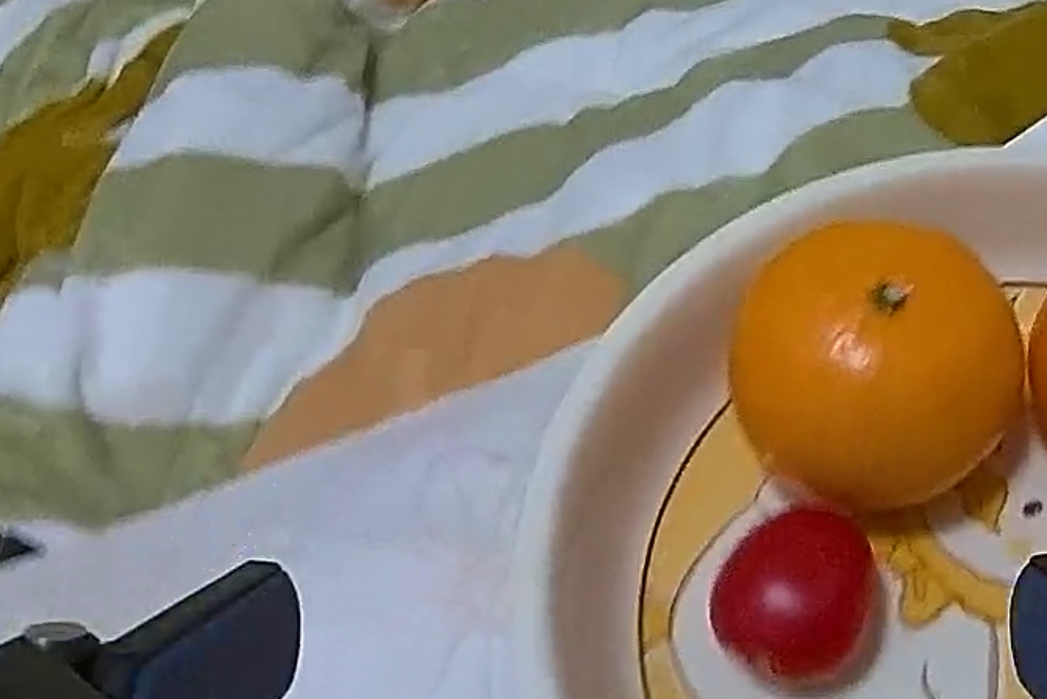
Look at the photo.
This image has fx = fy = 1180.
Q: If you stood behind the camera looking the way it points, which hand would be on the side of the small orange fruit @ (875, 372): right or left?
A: right
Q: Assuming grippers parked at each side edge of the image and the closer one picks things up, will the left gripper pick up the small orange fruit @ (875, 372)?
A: no
